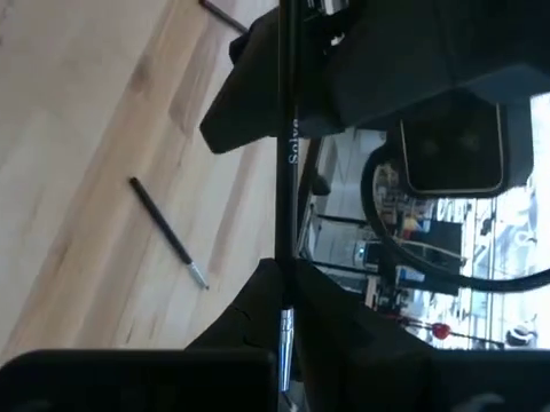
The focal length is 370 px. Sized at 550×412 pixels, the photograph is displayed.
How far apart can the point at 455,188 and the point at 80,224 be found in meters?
0.193

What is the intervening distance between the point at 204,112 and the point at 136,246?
0.131 metres

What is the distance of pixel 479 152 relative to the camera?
0.156 metres

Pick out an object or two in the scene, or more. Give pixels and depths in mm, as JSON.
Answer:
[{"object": "thin dark brush handle", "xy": [285, 172], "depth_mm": 104}]

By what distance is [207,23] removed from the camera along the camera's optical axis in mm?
305

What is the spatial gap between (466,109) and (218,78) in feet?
0.759

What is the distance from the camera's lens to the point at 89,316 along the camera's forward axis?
0.219 meters

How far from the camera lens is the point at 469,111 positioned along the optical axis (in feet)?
0.514

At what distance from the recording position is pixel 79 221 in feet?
0.670

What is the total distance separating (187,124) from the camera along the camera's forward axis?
0.294 metres

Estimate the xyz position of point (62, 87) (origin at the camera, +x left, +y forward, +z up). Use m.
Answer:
(0.109, 0.183, 0.061)

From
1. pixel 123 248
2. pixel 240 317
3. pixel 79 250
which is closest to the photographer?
pixel 240 317

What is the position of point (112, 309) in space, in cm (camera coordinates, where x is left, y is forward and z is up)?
(10.7, 23.8, -6.9)

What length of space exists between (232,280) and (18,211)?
0.270 m

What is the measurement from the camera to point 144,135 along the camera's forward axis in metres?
0.248

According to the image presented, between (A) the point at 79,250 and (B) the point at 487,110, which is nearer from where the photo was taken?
(B) the point at 487,110

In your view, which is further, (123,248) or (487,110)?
(123,248)

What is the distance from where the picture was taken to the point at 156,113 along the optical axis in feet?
0.843
